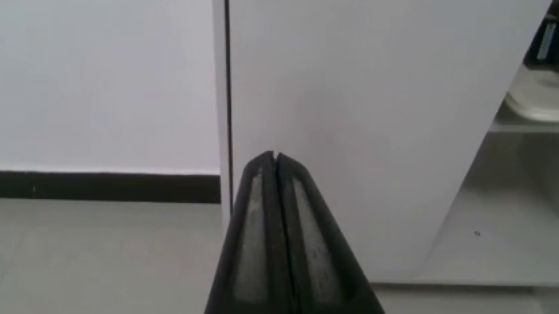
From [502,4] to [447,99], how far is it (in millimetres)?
70

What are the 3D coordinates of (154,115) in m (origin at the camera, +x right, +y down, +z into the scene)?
(-0.174, -0.057, 0.590)

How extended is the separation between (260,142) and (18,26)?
36.9 centimetres

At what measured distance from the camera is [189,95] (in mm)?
573

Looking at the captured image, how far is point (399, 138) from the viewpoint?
35.2cm

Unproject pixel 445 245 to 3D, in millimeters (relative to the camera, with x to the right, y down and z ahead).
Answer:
(196, 106, 531)

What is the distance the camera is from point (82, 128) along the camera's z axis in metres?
0.596

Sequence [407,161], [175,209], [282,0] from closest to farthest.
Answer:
[282,0] < [407,161] < [175,209]

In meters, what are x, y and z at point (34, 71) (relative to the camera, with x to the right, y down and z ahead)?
(-0.318, -0.111, 0.541)

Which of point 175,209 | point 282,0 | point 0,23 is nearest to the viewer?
point 282,0

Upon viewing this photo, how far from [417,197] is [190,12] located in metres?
0.321

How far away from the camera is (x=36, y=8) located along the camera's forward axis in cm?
49.4

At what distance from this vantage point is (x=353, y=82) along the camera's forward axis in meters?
0.318

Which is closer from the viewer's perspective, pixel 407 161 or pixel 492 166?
pixel 407 161

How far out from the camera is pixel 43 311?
541mm

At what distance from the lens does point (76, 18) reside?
1.652ft

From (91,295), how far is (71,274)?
48 mm

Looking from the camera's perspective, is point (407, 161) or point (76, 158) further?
point (76, 158)

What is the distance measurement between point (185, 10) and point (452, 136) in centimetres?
32.5

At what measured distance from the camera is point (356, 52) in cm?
30.3

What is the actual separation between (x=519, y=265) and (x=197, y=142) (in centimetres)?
43.5

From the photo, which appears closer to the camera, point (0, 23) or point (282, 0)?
point (282, 0)

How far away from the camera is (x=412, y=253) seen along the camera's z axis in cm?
45.4
